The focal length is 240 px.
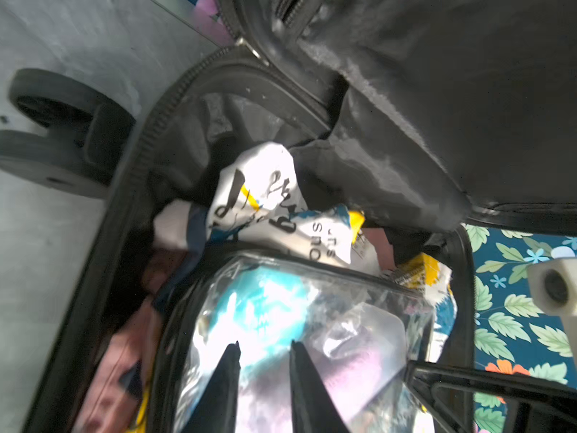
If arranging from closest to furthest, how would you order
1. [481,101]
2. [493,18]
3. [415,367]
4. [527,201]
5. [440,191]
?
[493,18]
[481,101]
[415,367]
[440,191]
[527,201]

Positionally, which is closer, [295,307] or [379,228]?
[295,307]

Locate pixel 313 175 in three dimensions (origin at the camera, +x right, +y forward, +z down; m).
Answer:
(0.016, 0.165, -0.026)

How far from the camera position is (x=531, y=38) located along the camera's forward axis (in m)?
0.106

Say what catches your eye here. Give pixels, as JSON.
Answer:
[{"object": "clear black-edged pouch", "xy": [308, 312]}]

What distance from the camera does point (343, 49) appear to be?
116 millimetres

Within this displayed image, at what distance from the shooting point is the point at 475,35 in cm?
10.7

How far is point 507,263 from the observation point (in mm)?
627

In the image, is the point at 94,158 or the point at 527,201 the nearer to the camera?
the point at 94,158

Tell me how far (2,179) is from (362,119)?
201mm

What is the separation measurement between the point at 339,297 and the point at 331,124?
87 mm

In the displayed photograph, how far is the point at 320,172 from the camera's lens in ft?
0.527

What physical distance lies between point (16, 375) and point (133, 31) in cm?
21.9

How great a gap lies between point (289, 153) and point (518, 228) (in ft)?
0.977

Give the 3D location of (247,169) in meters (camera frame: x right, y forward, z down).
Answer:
(-0.020, 0.113, -0.021)

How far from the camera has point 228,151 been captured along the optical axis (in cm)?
11.9

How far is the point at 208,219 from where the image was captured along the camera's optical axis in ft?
0.328

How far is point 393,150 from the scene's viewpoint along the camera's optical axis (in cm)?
16.5
